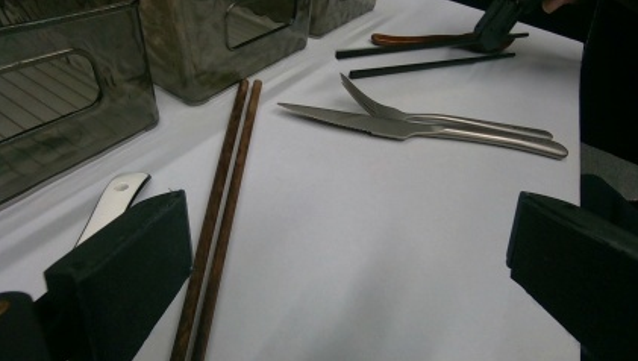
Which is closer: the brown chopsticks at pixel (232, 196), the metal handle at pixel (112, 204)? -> the metal handle
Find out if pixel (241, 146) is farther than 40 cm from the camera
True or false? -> false
